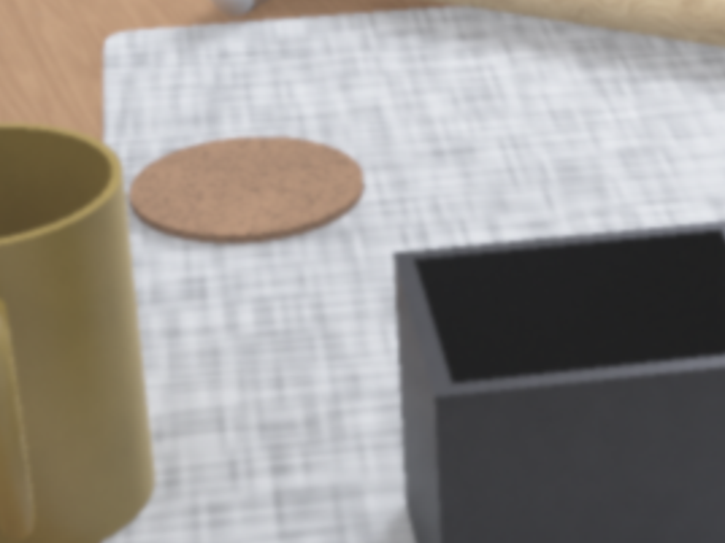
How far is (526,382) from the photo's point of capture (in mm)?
612

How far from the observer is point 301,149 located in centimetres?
95.5

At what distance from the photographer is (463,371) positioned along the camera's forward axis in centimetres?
69.8

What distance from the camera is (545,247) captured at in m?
0.68

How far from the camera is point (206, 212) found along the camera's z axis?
0.91 meters

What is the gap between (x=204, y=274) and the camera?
34.22 inches

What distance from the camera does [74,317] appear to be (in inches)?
26.68

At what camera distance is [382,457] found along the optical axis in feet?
2.45
